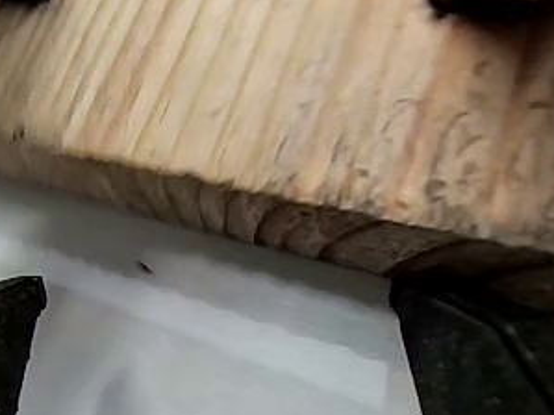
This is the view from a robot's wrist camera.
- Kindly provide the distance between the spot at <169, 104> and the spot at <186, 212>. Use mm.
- Approx. 21mm.
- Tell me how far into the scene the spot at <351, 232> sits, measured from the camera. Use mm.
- Approx. 89mm.
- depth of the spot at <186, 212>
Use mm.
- Approx. 109mm.
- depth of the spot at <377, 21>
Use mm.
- Approx. 96mm.
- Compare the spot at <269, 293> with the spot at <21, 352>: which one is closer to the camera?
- The spot at <21, 352>.
